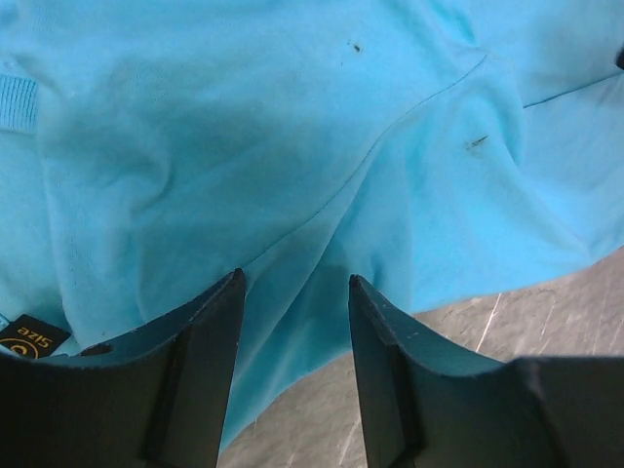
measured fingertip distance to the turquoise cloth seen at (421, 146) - 9.8 centimetres
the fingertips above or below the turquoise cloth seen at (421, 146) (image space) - below
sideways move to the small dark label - 8.8 centimetres to the left
